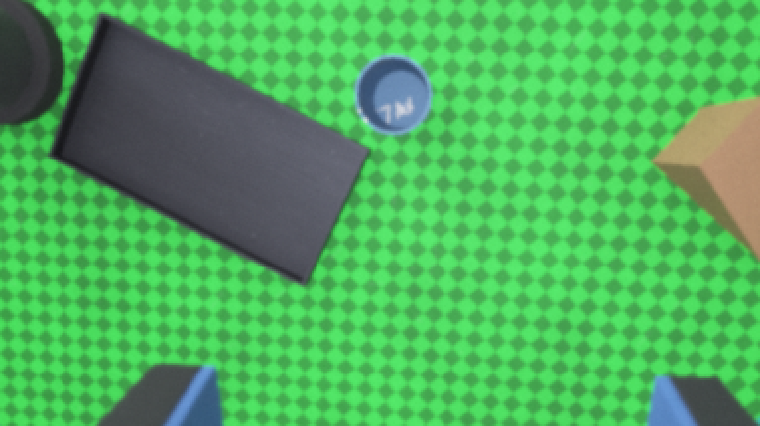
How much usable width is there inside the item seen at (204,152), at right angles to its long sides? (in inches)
4.0
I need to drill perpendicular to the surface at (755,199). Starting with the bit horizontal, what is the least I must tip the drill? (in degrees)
44
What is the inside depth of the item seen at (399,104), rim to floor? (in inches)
1.5
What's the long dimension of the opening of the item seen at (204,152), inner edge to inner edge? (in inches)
7.7
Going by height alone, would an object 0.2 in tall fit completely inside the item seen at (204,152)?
yes
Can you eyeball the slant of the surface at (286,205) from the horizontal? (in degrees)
0
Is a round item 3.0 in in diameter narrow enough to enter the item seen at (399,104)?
no
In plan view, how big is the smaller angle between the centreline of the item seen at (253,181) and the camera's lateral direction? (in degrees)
26
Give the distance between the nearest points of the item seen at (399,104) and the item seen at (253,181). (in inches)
0.7
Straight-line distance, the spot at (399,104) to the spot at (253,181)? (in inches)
4.6
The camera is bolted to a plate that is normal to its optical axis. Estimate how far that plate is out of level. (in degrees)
11
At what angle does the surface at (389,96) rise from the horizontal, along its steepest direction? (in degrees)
0
